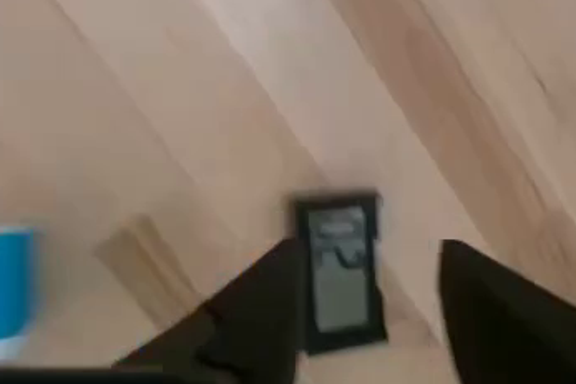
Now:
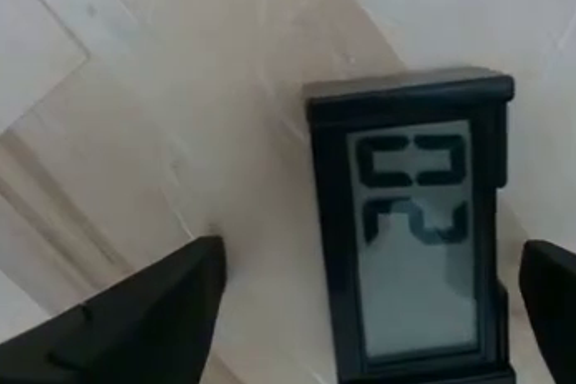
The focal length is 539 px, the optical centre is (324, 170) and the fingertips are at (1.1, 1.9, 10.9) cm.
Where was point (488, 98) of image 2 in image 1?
[366, 197]
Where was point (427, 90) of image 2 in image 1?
[341, 194]
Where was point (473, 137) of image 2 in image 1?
[364, 216]
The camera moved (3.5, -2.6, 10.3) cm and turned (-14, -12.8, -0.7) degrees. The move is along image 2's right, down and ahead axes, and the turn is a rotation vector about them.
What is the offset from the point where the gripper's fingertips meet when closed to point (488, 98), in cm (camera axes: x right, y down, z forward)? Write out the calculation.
Match in image 1: (366, 197)
Lens distortion: small
Without the rotation = (366, 197) rotated by (14, 12.8, 0.7) degrees = (494, 63)
Parallax in y = 63 - 98 = -35 px
Pixels from centre = 63 - 170 = -107 px
Depth = (focal length * move down - pixels from centre * move ahead) / parallax = (539 * (-2.6) - (-107) * 10.3) / (-35) = (-1401.4 - (-1102.1)) / (-35) = -299.3 / (-35) = 8.6 cm
Right of the camera = (x - centre x) * depth / focal length = (488 - 324) * 8.6 / 539 = 2.6 cm
Down from the camera = (y - centre y) * depth / focal length = (98 - 170) * 8.6 / 539 = -1.1 cm
From the fingertips = (right, down, depth) - fingertips = (2.6, -1.1, 8.6) - (1.1, 1.9, 10.9) = (1.5, -3.0, -2.3) cm
Is that point where the fingertips would close? no
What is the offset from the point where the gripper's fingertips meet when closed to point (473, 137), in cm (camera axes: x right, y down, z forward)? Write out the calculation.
Match in image 1: (364, 216)
Lens distortion: small
Without the rotation = (364, 216) rotated by (14, 12.8, 0.7) degrees = (491, 83)
Parallax in y = 83 - 137 = -54 px
Pixels from centre = 83 - 170 = -87 px
Depth = (focal length * move down - pixels from centre * move ahead) / parallax = (539 * (-2.6) - (-87) * 10.3) / (-54) = (-1401.4 - (-896.1)) / (-54) = -505.3 / (-54) = 9.4 cm
Right of the camera = (x - centre x) * depth / focal length = (473 - 324) * 9.4 / 539 = 2.6 cm
Down from the camera = (y - centre y) * depth / focal length = (137 - 170) * 9.4 / 539 = -0.6 cm
From the fingertips = (right, down, depth) - fingertips = (2.6, -0.6, 9.4) - (1.1, 1.9, 10.9) = (1.5, -2.5, -1.5) cm
Is that point where the fingertips would close? no
